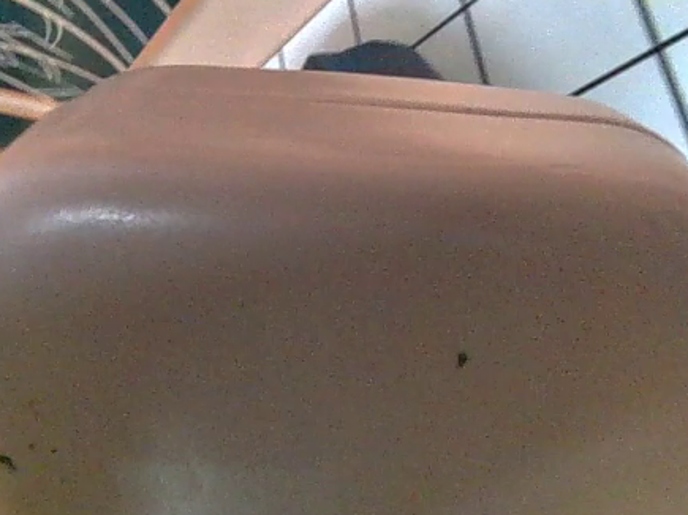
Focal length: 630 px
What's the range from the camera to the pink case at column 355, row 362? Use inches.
1.9
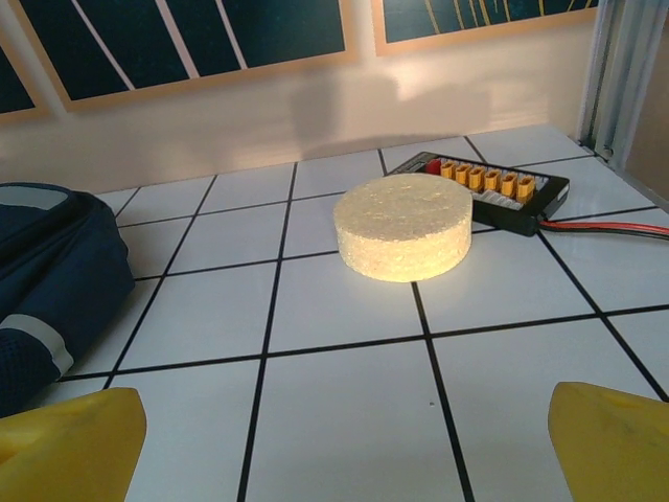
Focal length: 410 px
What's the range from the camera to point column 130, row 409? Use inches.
3.5
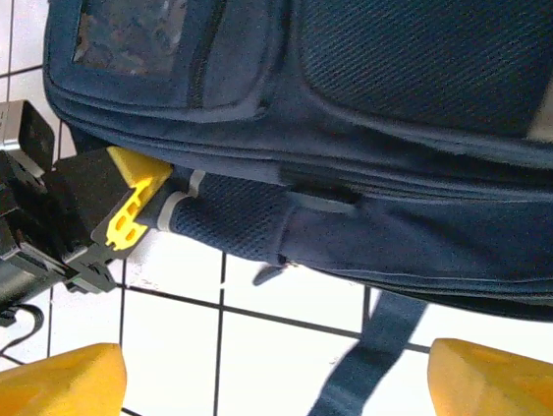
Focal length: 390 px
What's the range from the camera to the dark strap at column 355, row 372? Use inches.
8.6
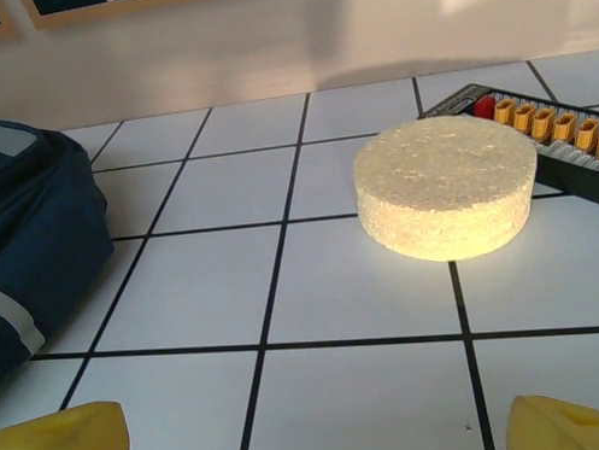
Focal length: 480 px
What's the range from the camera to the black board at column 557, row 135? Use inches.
11.7
